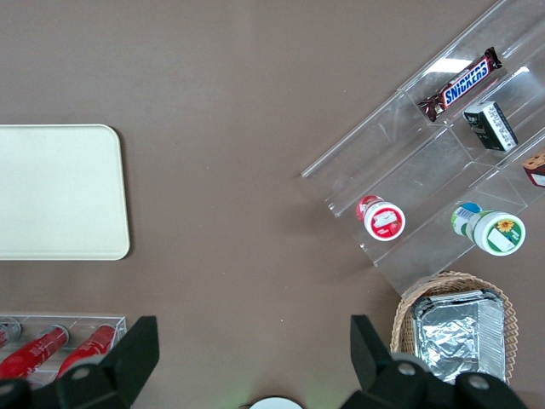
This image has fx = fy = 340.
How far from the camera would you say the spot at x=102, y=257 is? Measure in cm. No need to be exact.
66
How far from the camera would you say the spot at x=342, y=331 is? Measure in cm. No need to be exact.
68
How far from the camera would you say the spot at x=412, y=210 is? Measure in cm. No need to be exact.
62
